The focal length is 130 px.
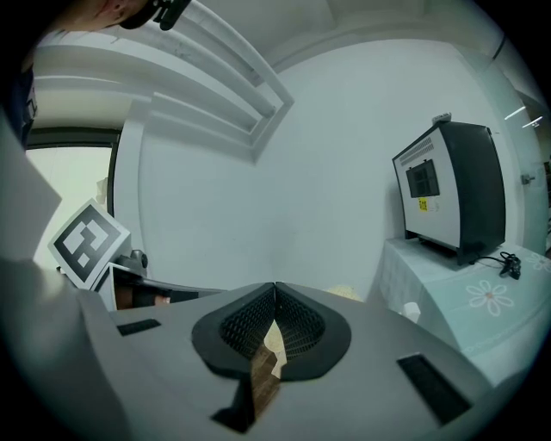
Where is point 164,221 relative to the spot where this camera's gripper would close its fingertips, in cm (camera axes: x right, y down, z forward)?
(-54.2, -4.6, 42.4)

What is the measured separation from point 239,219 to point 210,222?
0.778 ft

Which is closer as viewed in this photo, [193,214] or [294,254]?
[193,214]

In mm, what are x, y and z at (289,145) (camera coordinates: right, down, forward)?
(118, -616, 986)

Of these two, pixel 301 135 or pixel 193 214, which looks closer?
pixel 193 214

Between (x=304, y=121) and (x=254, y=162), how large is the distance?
0.585 metres

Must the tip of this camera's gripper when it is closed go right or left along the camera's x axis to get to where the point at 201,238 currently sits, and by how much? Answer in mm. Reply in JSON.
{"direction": "left", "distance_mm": 414}

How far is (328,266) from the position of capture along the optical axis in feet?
3.010

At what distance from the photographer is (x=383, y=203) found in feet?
2.249

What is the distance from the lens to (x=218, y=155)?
863 millimetres

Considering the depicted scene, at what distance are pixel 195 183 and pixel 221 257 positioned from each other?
0.478 metres

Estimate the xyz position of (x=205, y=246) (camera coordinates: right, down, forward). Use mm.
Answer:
(-404, 153, 689)

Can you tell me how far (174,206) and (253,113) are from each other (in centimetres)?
111.8

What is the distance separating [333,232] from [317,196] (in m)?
0.288

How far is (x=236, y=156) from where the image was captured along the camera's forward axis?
3.331 ft

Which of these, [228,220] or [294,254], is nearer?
[228,220]

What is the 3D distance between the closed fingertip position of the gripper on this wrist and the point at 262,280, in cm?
100.1

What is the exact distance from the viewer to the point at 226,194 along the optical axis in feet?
2.893

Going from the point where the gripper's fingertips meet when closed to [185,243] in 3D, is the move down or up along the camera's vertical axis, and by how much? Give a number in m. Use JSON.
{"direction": "down", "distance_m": 0.068}

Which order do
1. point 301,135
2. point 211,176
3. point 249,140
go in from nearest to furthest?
point 211,176 < point 301,135 < point 249,140

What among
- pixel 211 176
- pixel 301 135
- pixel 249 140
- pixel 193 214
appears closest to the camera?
pixel 193 214

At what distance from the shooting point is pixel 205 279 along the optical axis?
0.644 meters

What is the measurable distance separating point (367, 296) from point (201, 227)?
48.32 inches

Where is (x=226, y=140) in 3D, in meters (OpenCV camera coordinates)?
(-0.404, -0.663, 0.947)

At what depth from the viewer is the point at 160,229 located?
1.665 ft

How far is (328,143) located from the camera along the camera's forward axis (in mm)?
825

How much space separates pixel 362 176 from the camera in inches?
29.00
